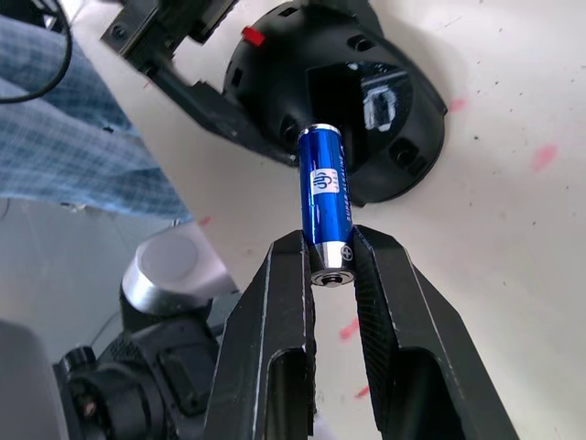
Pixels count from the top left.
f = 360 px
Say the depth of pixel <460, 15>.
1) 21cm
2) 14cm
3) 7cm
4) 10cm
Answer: 2) 14cm
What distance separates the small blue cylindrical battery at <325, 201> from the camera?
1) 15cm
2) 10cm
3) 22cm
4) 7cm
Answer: 2) 10cm
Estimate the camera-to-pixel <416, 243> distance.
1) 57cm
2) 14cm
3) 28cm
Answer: 2) 14cm
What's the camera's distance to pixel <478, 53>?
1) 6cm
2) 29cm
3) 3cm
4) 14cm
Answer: 4) 14cm
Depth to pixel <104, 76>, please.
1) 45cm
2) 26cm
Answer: 2) 26cm
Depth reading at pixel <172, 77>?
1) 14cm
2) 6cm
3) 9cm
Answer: 1) 14cm
